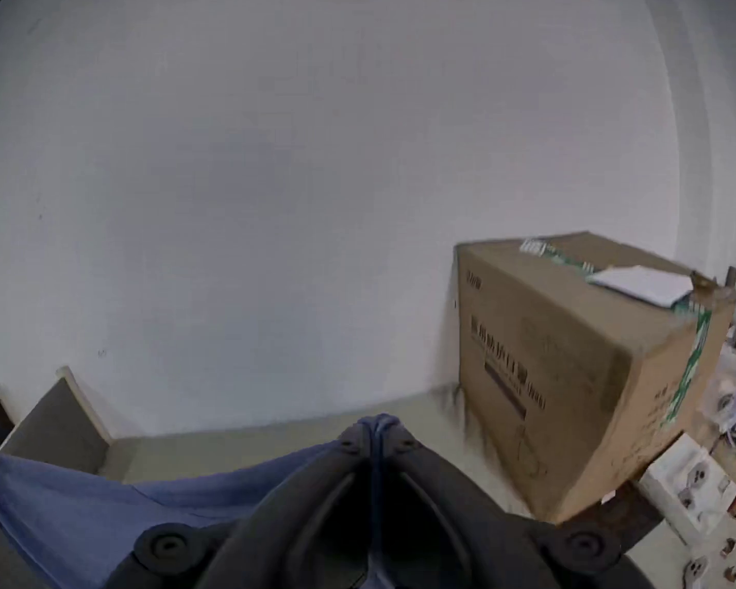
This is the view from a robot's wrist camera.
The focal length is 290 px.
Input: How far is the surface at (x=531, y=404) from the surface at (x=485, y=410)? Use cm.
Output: About 26.3 centimetres
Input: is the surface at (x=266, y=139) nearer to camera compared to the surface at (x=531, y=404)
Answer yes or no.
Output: No
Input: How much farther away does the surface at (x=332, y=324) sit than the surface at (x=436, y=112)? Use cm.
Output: About 17.3 centimetres
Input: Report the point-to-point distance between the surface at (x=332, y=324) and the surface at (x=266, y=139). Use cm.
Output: About 54.5 centimetres
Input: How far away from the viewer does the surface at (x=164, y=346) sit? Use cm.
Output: About 78.9 centimetres
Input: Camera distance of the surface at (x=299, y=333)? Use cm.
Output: About 84.8 centimetres
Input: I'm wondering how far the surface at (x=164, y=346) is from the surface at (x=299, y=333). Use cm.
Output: About 46.0 centimetres
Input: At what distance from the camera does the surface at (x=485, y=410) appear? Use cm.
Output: About 76.9 centimetres
